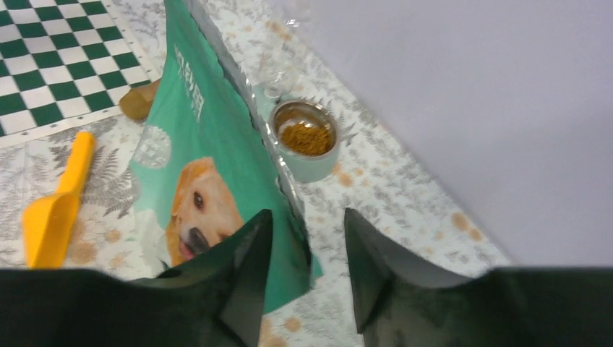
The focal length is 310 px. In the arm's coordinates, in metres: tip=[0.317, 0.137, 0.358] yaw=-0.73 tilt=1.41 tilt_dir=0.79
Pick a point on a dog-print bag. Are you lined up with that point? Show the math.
Dog-print bag: pixel (207, 164)
Spot straight below the gripper: (237, 309)
Error right in the picture ≈ -0.054 m
Error up in the picture ≈ 0.056 m
Picture right, in the arm's axes = (cos(yaw), sin(yaw)) = (cos(-0.73), sin(-0.73)) = (0.745, -0.667)
Picture up, in the arm's axes = (-sin(yaw), cos(yaw)) = (0.667, 0.745)
Move = error right × picture right + error up × picture up = -0.054 × (0.745, -0.667) + 0.056 × (0.667, 0.745) = (-0.003, 0.078) m
New position = tip + move = (0.317, 0.137) + (-0.003, 0.078) = (0.314, 0.215) m
Distance to move = √((-0.003)² + 0.078²) = 0.078 m
Lined up (within 0.02 m)? 0.078 ≥ 0.02, so no
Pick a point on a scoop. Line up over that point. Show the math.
Scoop: pixel (50, 215)
Spot straight below the gripper: (237, 309)
Error right in the picture ≈ -0.239 m
Error up in the picture ≈ 0.090 m
Picture right, in the arm's axes = (cos(yaw), sin(yaw)) = (cos(-0.73), sin(-0.73)) = (0.745, -0.667)
Picture up, in the arm's axes = (-sin(yaw), cos(yaw)) = (0.667, 0.745)
Move = error right × picture right + error up × picture up = -0.239 × (0.745, -0.667) + 0.090 × (0.667, 0.745) = (-0.118, 0.226) m
New position = tip + move = (0.317, 0.137) + (-0.118, 0.226) = (0.199, 0.363) m
Distance to move = √((-0.118)² + 0.226²) = 0.255 m
Lined up already (within 0.02 m)? 0.255 ≥ 0.02, so no
